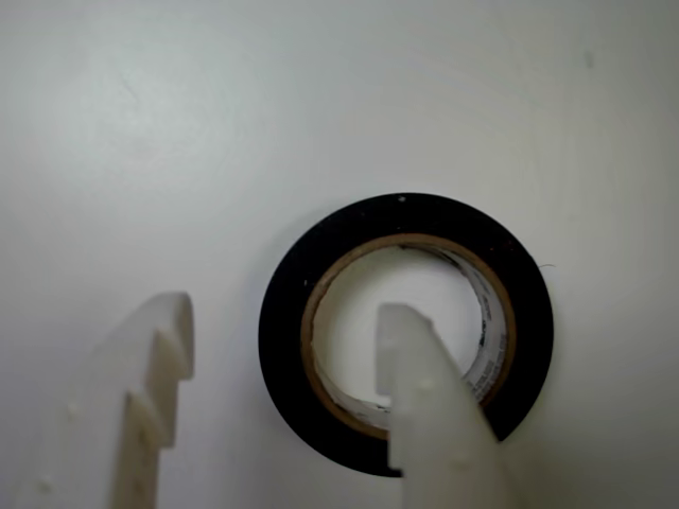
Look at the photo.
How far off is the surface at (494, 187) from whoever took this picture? 12.7 centimetres
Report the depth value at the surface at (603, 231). 12.8 centimetres
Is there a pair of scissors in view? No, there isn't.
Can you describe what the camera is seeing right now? A roll of black tape with a brown cardboard core lies flat on a plain, pale surface. Two whitish gripper fingers reach in from the bottom of the view, and the right one overlaps the roll.
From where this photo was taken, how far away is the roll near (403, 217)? 11.9 centimetres
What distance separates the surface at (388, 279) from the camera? 13.1 centimetres
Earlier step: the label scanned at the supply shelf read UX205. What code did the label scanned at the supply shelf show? UX205
